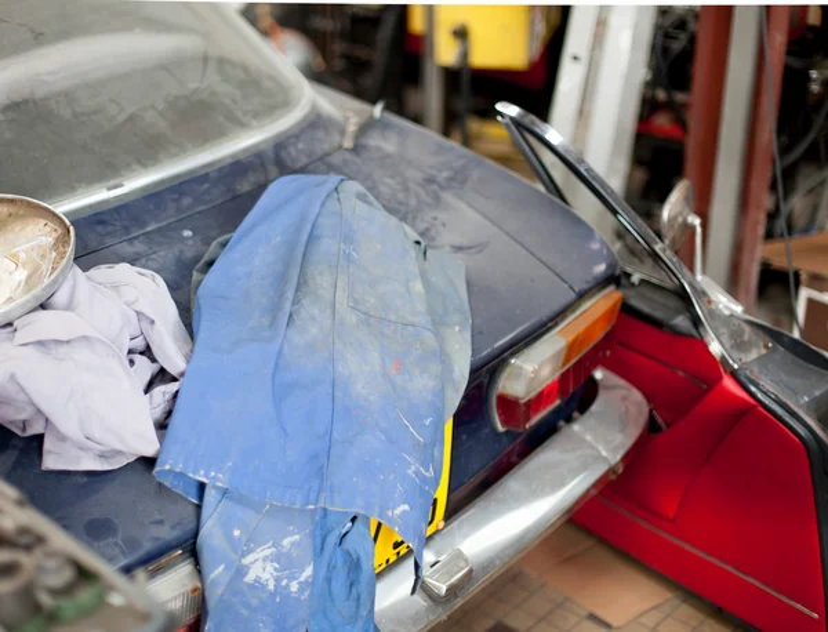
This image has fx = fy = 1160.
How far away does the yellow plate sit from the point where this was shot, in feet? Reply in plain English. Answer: 5.9 feet from the camera.
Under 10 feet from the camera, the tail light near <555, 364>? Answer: yes
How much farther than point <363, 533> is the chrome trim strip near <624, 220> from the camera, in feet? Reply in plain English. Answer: Roughly 1.5 feet.
